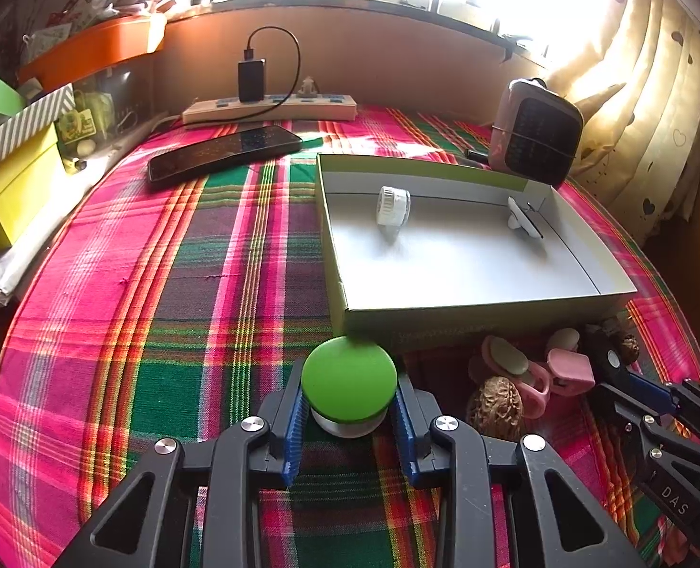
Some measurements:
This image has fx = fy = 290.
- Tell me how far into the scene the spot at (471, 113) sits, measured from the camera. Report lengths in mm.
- Roughly 509 mm.
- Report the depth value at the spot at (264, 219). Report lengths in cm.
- Roughly 20.2 cm.
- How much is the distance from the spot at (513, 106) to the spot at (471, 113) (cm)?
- Roughly 30.9 cm.
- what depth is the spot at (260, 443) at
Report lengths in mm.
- Roughly 71 mm.
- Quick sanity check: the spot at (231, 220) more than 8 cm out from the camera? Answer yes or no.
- Yes.
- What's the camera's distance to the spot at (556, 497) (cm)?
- Roughly 4.5 cm.
